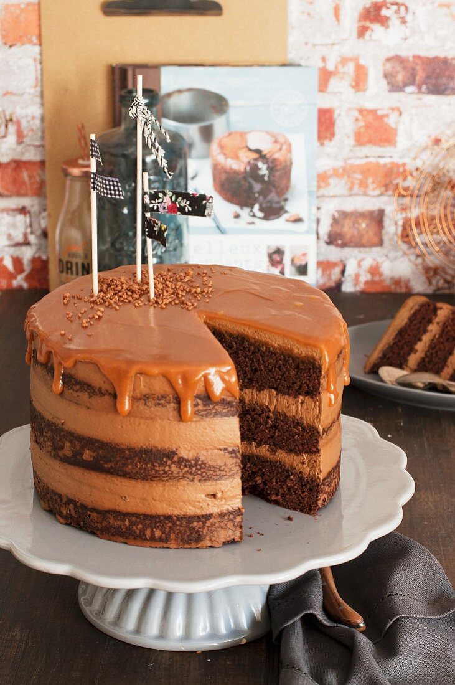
The direct distance between the glass milk bottle at pixel x=75, y=223 and the surface at x=292, y=315 works out to 0.462 m.
The camera is separated from the glass bottle at pixel x=126, y=175 by 1.109 m.
From the look of it, the surface at x=300, y=451 is 0.763 m from the camera.
In camera coordinates, the surface at x=292, y=307 has a depth of 0.763 m.
The image puts the glass milk bottle at pixel x=75, y=223 at a depth of 1.173 m.
